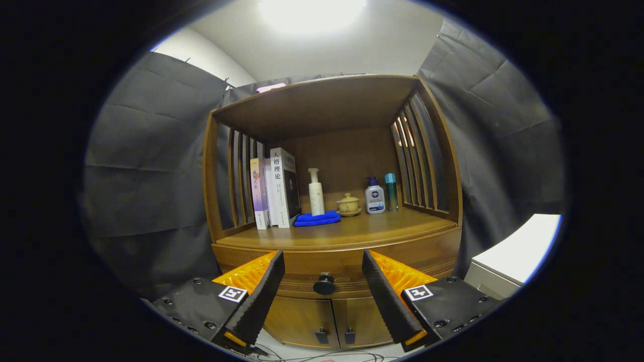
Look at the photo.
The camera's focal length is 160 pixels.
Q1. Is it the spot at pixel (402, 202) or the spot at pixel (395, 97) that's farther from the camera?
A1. spot at pixel (402, 202)

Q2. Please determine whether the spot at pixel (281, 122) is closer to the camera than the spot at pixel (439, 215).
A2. Nope.

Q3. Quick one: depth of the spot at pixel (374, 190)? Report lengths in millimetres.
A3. 519

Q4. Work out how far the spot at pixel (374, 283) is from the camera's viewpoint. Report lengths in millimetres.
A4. 100

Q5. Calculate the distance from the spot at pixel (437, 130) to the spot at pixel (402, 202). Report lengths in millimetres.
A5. 375

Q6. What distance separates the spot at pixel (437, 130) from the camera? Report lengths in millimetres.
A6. 265

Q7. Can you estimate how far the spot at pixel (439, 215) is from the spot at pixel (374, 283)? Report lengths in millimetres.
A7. 315

